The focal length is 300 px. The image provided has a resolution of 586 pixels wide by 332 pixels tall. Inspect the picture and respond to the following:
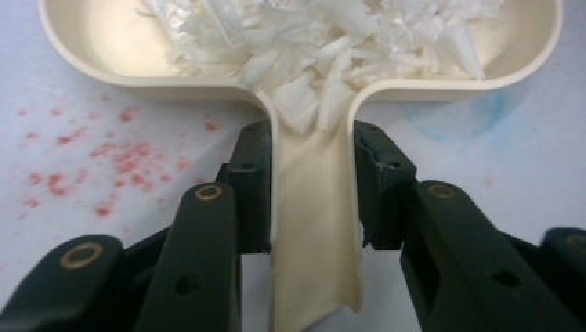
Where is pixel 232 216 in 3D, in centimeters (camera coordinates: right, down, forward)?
(-1.2, 1.0, 6.1)

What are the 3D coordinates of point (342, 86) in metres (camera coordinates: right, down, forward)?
(0.016, -0.026, 0.099)

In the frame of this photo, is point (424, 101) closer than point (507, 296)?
No

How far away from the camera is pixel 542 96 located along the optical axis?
0.125 meters

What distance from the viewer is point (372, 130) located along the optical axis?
0.091 meters

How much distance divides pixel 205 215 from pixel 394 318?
9.2cm

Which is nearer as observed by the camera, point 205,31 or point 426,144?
point 205,31

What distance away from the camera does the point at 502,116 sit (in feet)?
0.406

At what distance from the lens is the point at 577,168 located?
123 mm

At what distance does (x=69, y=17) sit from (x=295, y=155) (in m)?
0.089

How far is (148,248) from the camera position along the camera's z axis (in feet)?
0.205

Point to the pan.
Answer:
(104, 65)

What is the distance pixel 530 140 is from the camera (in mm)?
123

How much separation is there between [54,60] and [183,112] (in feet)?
0.180

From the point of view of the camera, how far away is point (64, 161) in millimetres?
114

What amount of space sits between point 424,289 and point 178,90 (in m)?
0.085

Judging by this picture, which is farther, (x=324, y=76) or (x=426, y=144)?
(x=426, y=144)

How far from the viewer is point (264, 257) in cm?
11.2
